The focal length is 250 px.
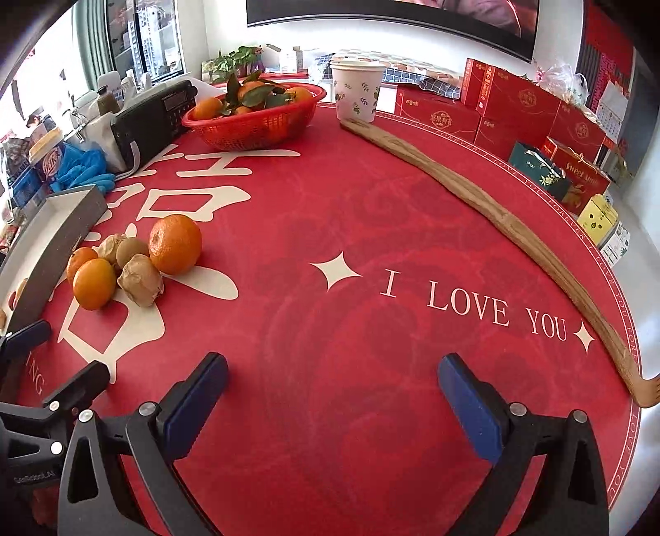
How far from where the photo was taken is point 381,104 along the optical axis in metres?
1.16

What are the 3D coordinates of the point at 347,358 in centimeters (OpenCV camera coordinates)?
(0.7, 3.6, 11.6)

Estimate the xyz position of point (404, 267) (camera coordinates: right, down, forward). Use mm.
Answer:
(43, -9, 148)

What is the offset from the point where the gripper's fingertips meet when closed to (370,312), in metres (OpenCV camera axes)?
(0.019, -0.021, 0.001)

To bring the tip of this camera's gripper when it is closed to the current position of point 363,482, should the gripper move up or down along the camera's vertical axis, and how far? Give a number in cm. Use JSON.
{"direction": "down", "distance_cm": 4.8}

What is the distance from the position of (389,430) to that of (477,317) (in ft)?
0.26

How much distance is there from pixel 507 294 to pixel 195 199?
252 millimetres

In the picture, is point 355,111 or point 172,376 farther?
point 355,111

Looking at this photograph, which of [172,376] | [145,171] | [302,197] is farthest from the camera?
[145,171]

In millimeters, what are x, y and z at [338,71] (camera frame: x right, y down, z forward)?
(8, -254, 229)

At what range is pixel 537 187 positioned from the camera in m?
0.23

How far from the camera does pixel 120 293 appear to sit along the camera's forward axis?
0.443 ft

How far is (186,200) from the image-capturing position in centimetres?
19.1

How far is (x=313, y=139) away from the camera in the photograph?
0.819 ft

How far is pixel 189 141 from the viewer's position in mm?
279

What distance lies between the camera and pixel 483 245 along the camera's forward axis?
160 mm

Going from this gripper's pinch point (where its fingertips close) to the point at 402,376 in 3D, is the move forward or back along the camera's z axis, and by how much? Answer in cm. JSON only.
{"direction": "back", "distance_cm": 1.9}

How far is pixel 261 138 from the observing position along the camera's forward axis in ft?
0.72

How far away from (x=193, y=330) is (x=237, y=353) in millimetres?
31

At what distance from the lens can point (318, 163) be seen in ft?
0.71

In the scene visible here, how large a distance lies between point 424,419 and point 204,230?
0.18 meters

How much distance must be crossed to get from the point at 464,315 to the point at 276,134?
0.23 metres

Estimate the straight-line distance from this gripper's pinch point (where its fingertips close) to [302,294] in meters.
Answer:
0.04

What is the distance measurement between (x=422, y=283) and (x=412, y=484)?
0.352 ft

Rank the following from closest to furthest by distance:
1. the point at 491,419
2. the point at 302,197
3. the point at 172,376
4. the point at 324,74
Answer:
the point at 491,419 < the point at 172,376 < the point at 302,197 < the point at 324,74

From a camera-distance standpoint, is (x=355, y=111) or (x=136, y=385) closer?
(x=136, y=385)
